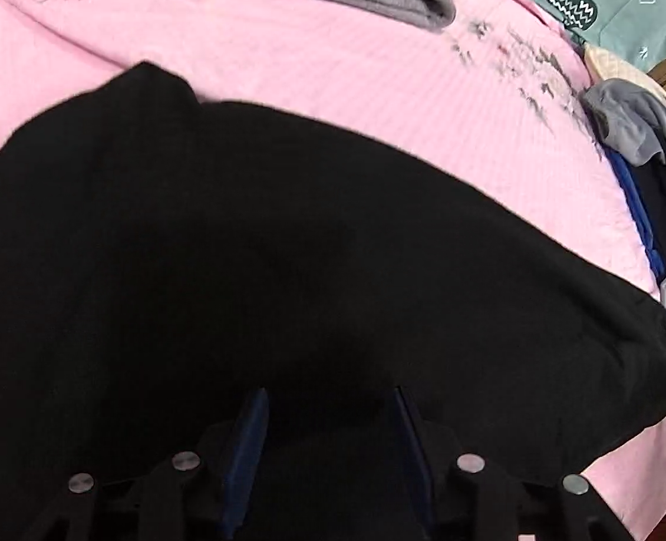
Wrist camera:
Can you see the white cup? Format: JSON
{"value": false}
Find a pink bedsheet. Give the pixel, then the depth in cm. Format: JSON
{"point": [327, 75], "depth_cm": 21.3}
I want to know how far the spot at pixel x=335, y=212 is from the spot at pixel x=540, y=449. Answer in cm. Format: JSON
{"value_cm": 16.2}
